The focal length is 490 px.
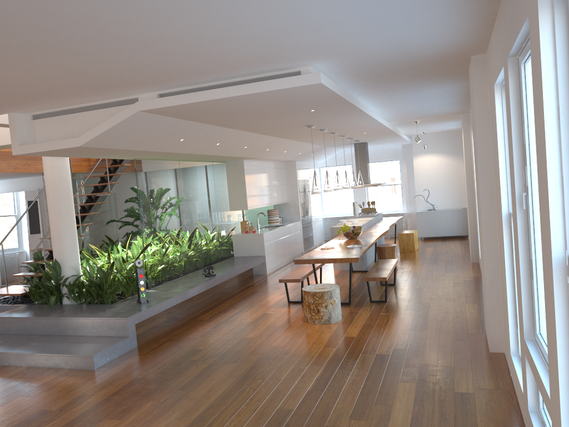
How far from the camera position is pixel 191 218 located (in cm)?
838

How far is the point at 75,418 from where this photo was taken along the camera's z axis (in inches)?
154

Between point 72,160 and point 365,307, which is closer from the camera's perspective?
point 365,307

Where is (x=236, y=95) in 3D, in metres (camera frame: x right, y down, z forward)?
(-0.43, -1.04, 4.36)

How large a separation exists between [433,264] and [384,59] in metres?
5.70

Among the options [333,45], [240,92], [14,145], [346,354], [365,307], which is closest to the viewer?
[333,45]

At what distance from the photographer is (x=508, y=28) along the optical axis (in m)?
2.75

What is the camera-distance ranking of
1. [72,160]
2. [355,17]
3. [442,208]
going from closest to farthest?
1. [355,17]
2. [72,160]
3. [442,208]

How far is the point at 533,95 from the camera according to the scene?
209cm

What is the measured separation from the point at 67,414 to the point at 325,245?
4608 mm

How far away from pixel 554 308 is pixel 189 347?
4255 mm

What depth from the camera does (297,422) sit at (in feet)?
11.6

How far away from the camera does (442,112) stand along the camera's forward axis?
27.4 feet

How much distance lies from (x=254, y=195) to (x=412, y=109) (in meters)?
3.71

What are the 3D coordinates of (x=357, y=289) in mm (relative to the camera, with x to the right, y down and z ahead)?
(1125, 1177, 7645)

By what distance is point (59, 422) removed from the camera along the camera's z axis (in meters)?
3.87

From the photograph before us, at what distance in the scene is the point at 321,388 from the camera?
13.4 ft

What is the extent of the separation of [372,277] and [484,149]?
8.63ft

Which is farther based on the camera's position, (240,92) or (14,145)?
(14,145)

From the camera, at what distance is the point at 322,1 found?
2756mm

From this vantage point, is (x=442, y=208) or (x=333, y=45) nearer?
(x=333, y=45)

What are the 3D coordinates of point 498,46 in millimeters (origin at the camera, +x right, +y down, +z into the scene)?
(1453, -1136, 3352)

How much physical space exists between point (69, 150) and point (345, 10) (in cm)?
354
